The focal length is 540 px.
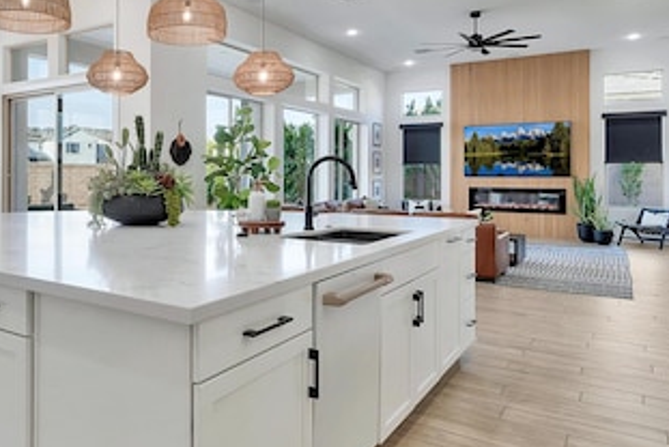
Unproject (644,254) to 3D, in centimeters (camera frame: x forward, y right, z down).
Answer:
(946, 434, 38)

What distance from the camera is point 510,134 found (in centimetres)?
1150

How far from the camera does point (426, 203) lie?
35.9 ft

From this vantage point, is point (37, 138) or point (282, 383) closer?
point (282, 383)

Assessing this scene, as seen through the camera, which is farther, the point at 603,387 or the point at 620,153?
the point at 620,153

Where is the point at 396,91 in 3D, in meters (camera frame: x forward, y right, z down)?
(12.32, 1.22, -2.93)

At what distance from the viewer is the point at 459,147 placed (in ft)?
38.8

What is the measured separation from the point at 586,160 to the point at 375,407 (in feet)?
33.3

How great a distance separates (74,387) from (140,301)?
1.28 feet

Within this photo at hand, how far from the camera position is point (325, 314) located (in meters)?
1.74

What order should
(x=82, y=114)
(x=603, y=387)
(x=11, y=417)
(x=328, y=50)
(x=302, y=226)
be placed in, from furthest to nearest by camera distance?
(x=328, y=50), (x=82, y=114), (x=603, y=387), (x=302, y=226), (x=11, y=417)

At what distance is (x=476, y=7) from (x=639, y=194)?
18.0ft

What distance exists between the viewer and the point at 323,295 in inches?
66.8

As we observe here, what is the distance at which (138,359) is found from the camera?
48.5 inches

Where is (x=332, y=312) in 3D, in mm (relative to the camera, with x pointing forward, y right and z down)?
(1777, -29, 273)

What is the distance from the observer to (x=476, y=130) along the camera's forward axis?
11666 millimetres

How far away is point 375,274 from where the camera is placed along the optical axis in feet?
6.79

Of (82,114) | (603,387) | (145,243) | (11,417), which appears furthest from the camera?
(82,114)

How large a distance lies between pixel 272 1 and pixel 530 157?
6.60 metres

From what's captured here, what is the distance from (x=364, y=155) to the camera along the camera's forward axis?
11.8 meters

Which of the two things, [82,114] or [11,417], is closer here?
[11,417]

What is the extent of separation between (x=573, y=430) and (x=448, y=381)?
2.14 feet

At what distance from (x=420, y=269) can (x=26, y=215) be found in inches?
89.6
